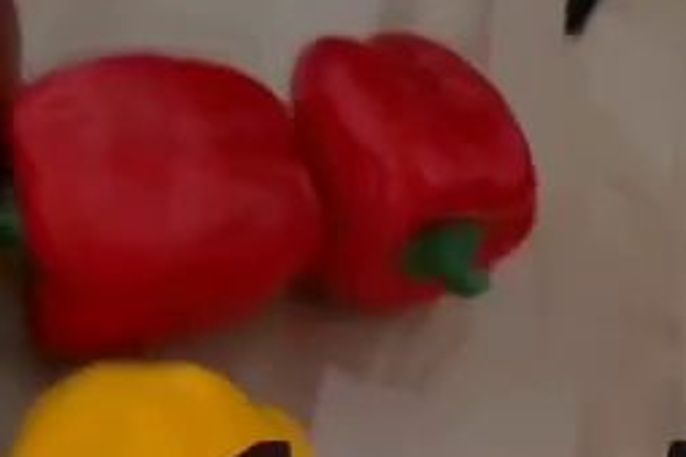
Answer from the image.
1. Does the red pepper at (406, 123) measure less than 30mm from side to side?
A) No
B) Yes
A
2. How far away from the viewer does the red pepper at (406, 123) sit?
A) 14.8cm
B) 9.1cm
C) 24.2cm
C
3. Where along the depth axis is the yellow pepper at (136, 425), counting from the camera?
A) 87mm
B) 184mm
B
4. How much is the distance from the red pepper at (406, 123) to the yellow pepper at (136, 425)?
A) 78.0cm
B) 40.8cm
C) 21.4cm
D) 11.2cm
D
